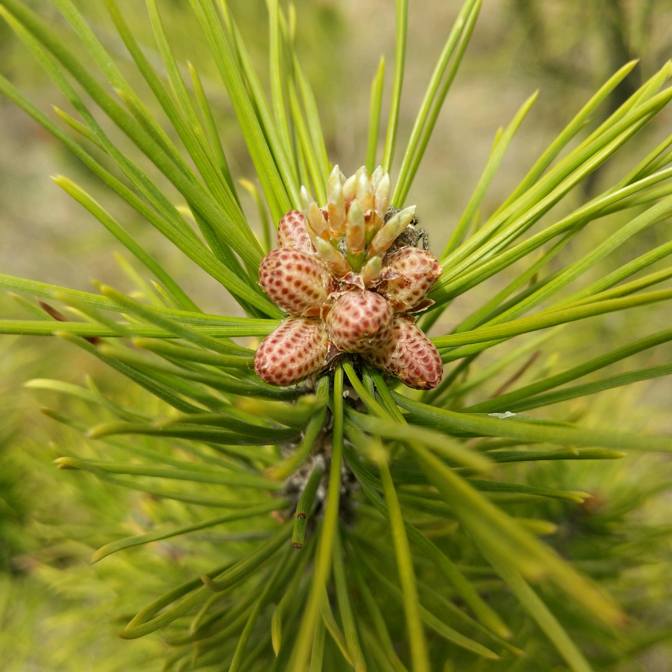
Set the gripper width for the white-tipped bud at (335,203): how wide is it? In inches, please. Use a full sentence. The white-tipped bud at (335,203) has a width of 0.1 in.
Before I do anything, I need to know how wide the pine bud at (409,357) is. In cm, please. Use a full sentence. The real width of the pine bud at (409,357) is roughly 0.8 cm.
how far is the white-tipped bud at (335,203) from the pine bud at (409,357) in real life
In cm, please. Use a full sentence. The segment joining the pine bud at (409,357) and the white-tipped bud at (335,203) has a length of 2.6 cm.
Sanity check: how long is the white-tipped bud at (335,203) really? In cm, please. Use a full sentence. The estimated length of the white-tipped bud at (335,203) is 1.1 cm.
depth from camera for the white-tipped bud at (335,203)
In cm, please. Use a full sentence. The white-tipped bud at (335,203) appears at a camera distance of 9.9 cm.
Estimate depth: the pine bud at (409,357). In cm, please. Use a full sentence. The pine bud at (409,357) has a depth from the camera of 9.7 cm.
